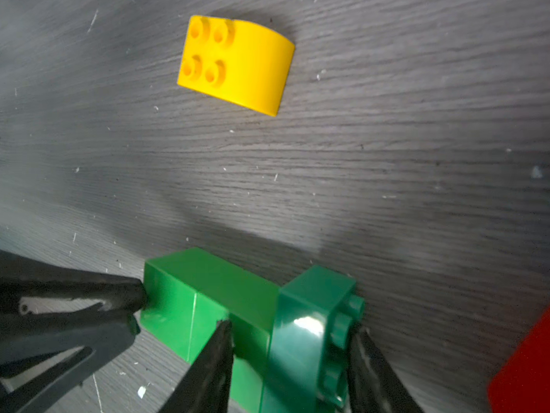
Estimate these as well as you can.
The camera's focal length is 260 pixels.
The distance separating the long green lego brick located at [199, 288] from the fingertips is 4.5 cm.
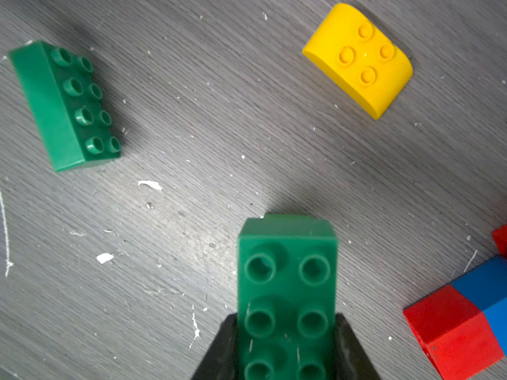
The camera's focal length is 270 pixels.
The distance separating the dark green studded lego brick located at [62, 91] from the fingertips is 16.2 cm.
